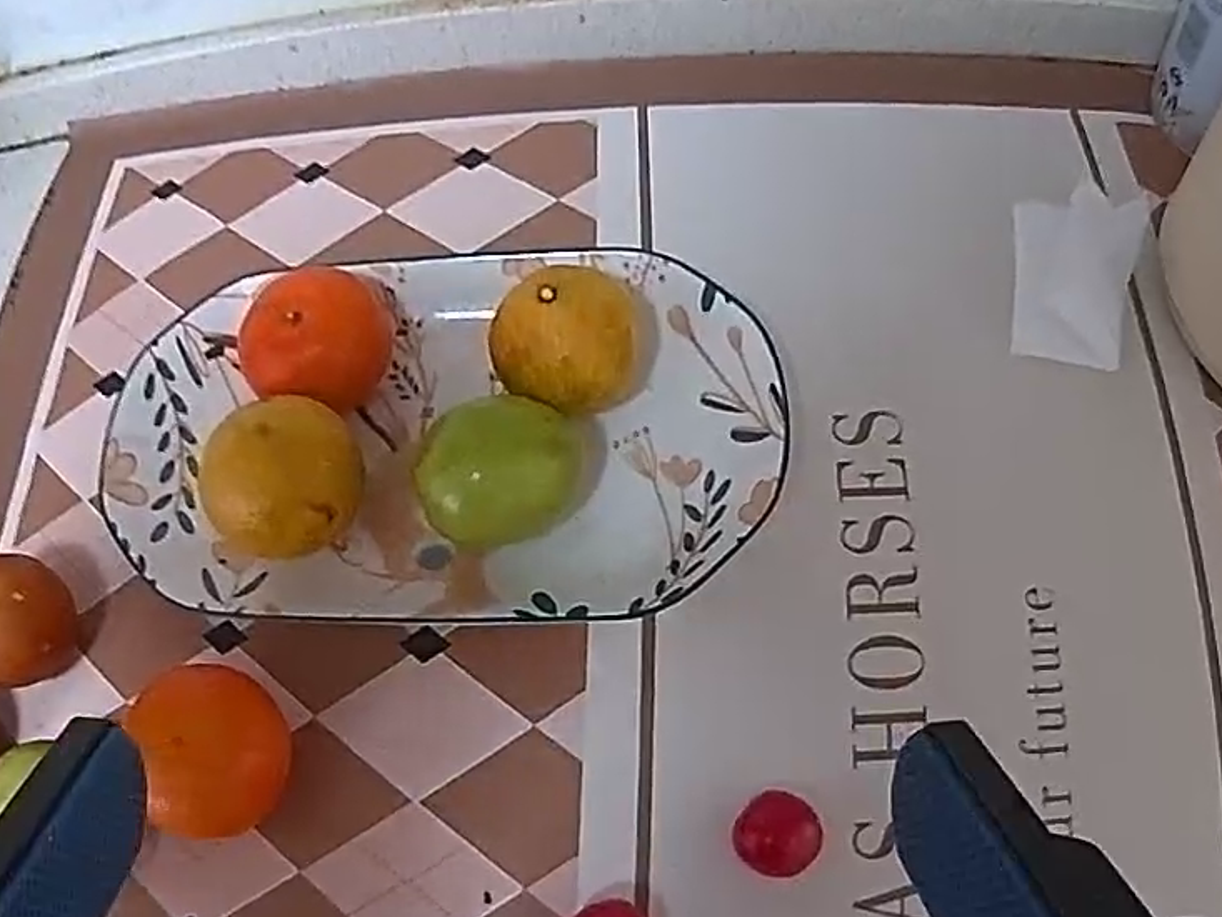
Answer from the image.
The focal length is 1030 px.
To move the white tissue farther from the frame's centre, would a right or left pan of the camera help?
left
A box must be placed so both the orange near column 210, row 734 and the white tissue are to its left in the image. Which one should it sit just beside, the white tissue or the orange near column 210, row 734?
the white tissue
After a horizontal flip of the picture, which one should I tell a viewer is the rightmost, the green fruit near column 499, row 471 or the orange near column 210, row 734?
the orange
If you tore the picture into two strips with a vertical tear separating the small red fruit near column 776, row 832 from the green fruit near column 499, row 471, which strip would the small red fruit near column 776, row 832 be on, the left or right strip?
right
